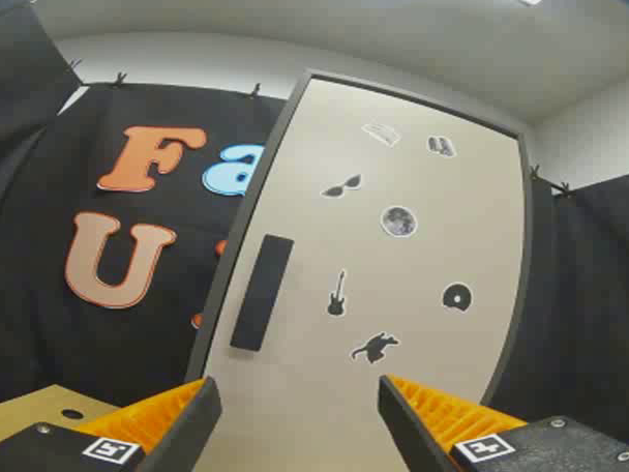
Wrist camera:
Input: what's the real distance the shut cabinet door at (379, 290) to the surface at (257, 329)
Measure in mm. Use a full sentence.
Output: The distance from the shut cabinet door at (379, 290) to the surface at (257, 329) is 145 mm.
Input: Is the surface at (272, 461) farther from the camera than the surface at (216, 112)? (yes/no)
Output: No.
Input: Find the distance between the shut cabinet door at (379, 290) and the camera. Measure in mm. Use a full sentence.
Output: In this image, the depth of the shut cabinet door at (379, 290) is roughly 363 mm.
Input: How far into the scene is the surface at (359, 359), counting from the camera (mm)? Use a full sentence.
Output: The image puts the surface at (359, 359) at a depth of 338 mm.
